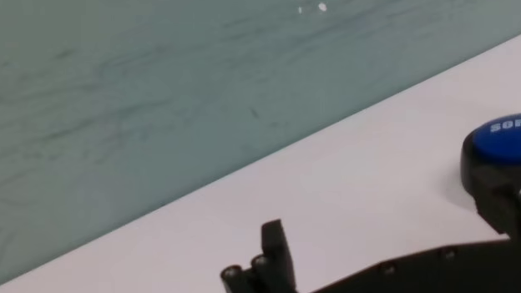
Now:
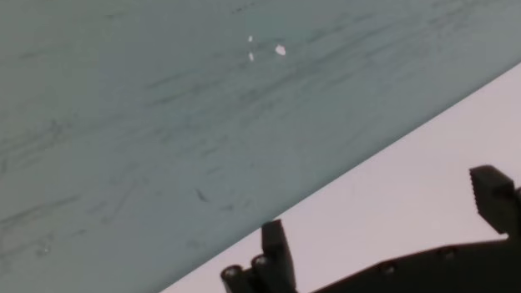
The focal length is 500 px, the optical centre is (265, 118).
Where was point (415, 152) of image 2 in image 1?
[421, 96]
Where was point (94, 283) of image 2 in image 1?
[175, 166]
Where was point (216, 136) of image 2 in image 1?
[268, 69]
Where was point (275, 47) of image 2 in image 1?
[318, 4]
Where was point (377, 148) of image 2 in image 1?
[391, 93]
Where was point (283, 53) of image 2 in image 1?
[324, 9]
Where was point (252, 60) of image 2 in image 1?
[300, 13]
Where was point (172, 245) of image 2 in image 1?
[230, 146]
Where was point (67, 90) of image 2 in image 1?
[167, 22]
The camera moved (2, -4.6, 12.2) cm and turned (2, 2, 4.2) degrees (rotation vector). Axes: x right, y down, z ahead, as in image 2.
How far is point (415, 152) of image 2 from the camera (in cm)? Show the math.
In image 1: (421, 96)
Lens distortion: small
With the camera's turn undone = (421, 96) rotated by (-2, -2, -4.2) degrees = (401, 103)
Disparity in y = 103 - 152 = -49 px
Pixels from centre = 103 - 118 = -15 px
Depth = (focal length · move down - pixels from centre · move ahead) / disparity = (500 · (-4.6) - (-15) · 12.2) / (-49) = (-2300 - (-183)) / (-49) = -2117 / (-49) = 43.2 cm
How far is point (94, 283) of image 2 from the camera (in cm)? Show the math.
In image 1: (175, 166)
Lens distortion: small
With the camera's turn undone = (175, 166) rotated by (-2, -2, -4.2) degrees = (161, 191)
Disparity in y = 191 - 283 = -92 px
Pixels from centre = 191 - 118 = 73 px
Depth = (focal length · move down - pixels from centre · move ahead) / disparity = (500 · (-4.6) - 73 · 12.2) / (-92) = (-2300 - 890.6) / (-92) = -3190.6 / (-92) = 34.7 cm
